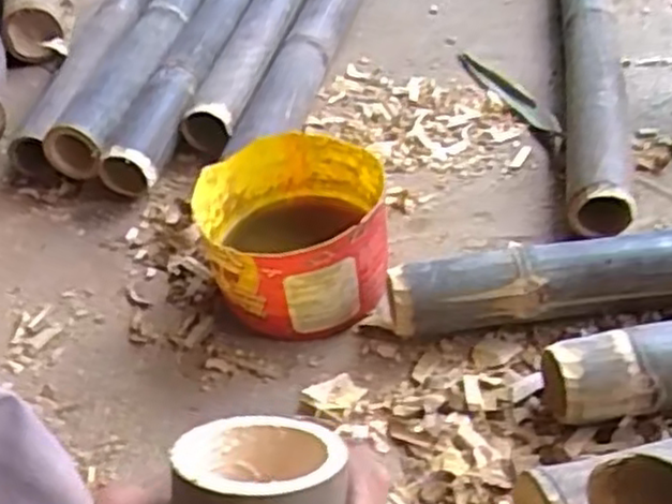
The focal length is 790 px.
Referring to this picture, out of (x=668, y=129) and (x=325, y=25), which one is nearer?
(x=668, y=129)

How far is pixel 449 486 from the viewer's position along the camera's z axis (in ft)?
1.673

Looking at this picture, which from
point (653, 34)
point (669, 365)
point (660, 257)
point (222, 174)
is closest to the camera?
point (669, 365)

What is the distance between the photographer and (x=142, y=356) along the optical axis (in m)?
0.652

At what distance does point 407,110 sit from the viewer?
831 millimetres

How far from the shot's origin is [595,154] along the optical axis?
2.075ft

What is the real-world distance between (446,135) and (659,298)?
0.295m

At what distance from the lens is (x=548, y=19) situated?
88.7cm

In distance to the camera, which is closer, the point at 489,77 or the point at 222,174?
the point at 222,174

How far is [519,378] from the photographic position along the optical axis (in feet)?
1.880

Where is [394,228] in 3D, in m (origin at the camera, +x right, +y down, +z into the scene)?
(0.053, -0.021, 0.706)

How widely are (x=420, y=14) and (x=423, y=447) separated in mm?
599

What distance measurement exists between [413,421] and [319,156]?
24.3 centimetres

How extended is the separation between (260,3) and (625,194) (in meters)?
0.509

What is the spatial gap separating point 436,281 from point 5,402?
1.313 feet

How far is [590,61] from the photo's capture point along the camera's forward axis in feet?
2.375

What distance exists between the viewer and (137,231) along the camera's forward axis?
75.4 cm

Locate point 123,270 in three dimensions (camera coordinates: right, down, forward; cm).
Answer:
(-19.0, 1.7, 72.1)

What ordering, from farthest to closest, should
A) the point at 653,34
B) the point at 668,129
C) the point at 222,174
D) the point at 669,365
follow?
1. the point at 653,34
2. the point at 668,129
3. the point at 222,174
4. the point at 669,365

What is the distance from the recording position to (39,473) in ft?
0.723

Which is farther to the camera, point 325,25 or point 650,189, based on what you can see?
point 325,25

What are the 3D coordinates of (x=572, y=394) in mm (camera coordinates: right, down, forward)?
(153, 92, 506)

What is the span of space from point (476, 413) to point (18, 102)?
702mm
